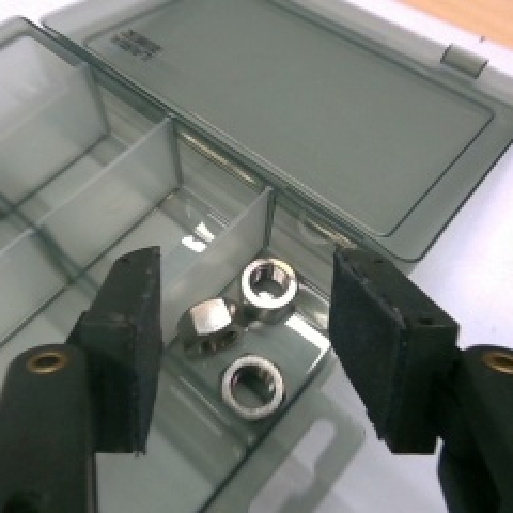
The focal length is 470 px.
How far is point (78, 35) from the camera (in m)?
0.253
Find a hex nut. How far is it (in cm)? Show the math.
Position in the image: (268, 276)
Endpoints: (269, 259), (269, 321)
Size in the image = 321 − 259 = 62 px
True size ≈ 2.3 cm
Depth = focal length × true size ÷ size in the image = 470 × 2.3 ÷ 62 = 17.4 cm
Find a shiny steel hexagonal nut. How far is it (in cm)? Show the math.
Position in the image: (210, 330)
Endpoints: (180, 338), (235, 316)
Size in the image = √((235 − 180)² + (338 − 316)²) = 59 px
True size ≈ 2.1 cm
Depth = focal length × true size ÷ size in the image = 470 × 2.1 ÷ 59 = 16.7 cm
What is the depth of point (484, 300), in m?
0.175
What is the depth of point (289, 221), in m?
0.193
